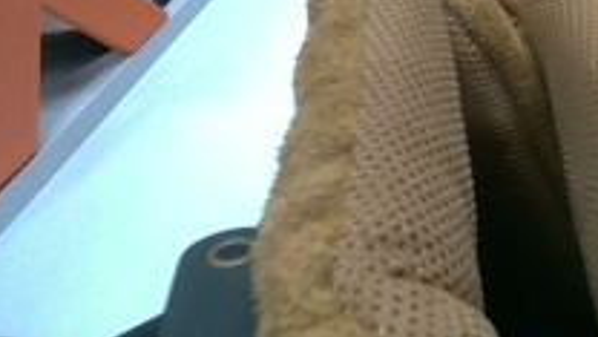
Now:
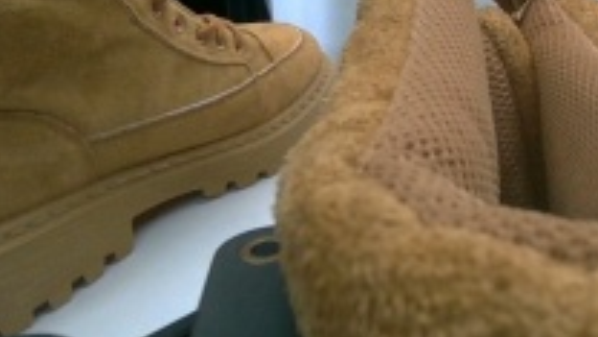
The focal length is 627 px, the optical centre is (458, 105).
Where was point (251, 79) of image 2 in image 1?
out of view
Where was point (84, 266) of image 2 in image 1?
out of view
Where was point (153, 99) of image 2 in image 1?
out of view
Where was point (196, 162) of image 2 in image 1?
out of view
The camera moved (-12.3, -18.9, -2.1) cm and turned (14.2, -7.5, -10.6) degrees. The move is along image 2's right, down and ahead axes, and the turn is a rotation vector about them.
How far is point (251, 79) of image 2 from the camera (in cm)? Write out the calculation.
Match in image 1: out of view, so can't triangulate
Depth by eye ≈ 33.3 cm
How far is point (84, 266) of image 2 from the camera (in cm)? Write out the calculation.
Match in image 1: out of view, so can't triangulate
Depth by eye ≈ 26.5 cm
